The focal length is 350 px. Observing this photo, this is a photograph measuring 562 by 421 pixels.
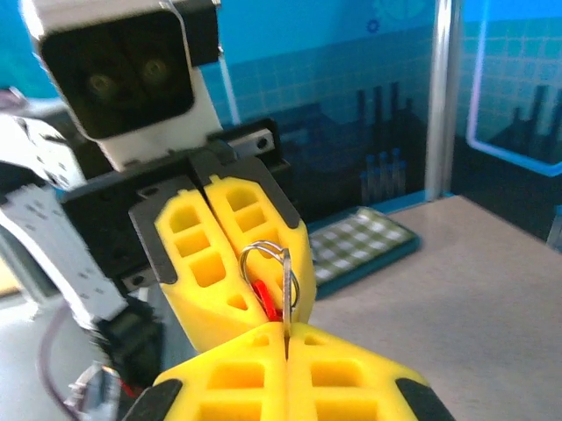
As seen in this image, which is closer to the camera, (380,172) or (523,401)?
(523,401)

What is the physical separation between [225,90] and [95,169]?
0.52 m

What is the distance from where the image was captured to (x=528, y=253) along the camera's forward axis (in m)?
0.66

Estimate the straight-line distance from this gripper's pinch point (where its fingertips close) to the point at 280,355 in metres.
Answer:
0.02

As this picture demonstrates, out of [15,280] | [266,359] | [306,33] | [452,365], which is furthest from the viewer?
[15,280]

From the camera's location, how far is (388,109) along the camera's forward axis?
0.82 meters

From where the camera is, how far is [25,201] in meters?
0.41

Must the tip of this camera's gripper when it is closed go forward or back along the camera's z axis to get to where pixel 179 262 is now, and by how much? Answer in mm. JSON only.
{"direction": "forward", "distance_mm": 18}

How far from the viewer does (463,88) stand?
783 millimetres

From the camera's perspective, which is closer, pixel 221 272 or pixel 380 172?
pixel 221 272

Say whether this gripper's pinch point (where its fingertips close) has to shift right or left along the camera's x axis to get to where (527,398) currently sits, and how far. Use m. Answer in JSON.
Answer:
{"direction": "right", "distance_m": 0.314}

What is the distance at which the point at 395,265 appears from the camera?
69.6 cm

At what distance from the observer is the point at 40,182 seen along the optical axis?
0.43 m

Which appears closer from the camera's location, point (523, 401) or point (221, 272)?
point (221, 272)

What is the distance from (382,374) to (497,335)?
0.58 m

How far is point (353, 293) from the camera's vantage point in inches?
25.44

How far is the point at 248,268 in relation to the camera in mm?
111

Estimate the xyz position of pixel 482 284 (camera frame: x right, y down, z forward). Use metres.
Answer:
(0.362, 0.128, 0.616)

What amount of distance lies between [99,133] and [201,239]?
0.05m

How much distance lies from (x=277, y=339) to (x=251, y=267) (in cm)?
3.5

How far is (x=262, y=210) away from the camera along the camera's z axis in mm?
125

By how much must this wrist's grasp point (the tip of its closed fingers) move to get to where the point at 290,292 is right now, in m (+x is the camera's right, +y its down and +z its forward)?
(0.001, -0.013, 0.001)

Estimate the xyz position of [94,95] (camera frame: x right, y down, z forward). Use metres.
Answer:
(-0.060, -0.038, 0.109)

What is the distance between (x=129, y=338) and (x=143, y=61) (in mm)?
458

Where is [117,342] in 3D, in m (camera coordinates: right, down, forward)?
(-0.224, 0.174, 0.462)

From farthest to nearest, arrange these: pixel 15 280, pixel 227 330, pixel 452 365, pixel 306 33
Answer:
1. pixel 15 280
2. pixel 306 33
3. pixel 452 365
4. pixel 227 330

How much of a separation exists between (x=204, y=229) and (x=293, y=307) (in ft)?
0.14
